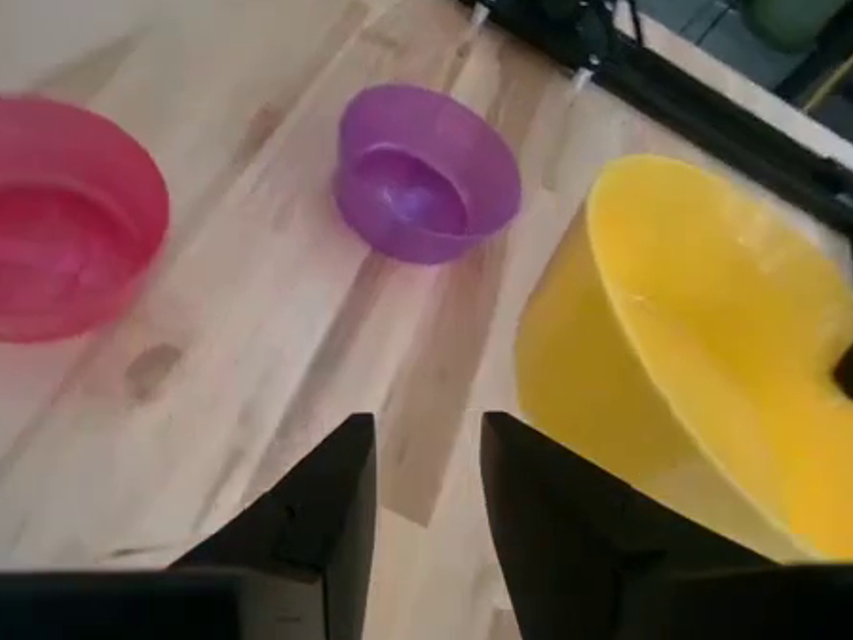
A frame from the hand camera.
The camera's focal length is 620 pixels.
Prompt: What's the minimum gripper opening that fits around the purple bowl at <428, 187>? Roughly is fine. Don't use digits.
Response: Twelve centimetres.

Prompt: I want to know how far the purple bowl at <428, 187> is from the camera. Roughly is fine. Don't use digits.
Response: Forty-one centimetres.

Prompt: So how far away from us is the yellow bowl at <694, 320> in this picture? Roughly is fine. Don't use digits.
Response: Twenty centimetres.

